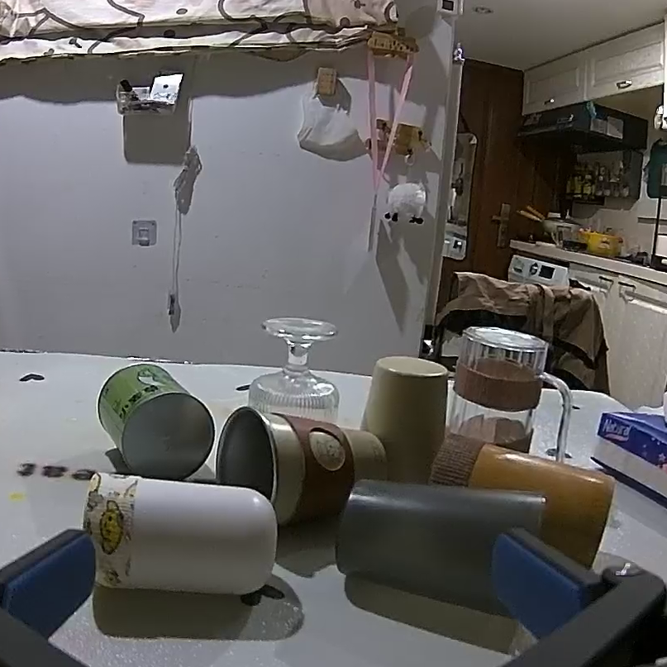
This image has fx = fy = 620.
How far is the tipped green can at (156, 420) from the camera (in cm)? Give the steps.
True size ≈ 6.9 cm
Endpoints: (114, 443), (197, 400)
Size in the image = √((197 − 114)² + (443 − 400)²) = 93 px
Depth = focal length × true size ÷ size in the image = 620 × 6.9 ÷ 93 = 46.0 cm
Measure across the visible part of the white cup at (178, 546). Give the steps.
True size ≈ 5.9 cm
Endpoints: (176, 592), (183, 482)
Size in the image = √((183 − 176)² + (592 − 482)²) = 110 px
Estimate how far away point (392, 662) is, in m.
0.28
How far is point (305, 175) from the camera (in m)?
1.28
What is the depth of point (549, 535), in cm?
34.6
